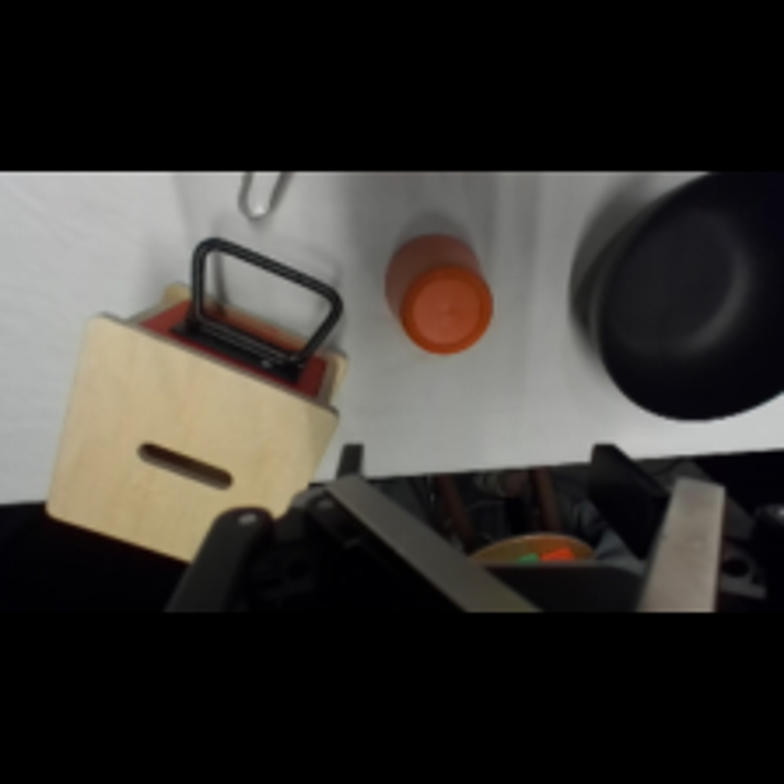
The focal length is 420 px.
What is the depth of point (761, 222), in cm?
30.6
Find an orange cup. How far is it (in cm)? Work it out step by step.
Pixel: (435, 288)
Endpoints: (393, 313), (480, 278)
Apparent size = sqrt((480 - 393)^2 + (313 - 278)^2) = 94 px
Real size: about 5.9 cm
Depth = focal length * real size / apparent size = 420 * 5.9 / 94 = 26.4 cm
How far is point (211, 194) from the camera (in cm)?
31.2
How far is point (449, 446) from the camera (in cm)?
39.9
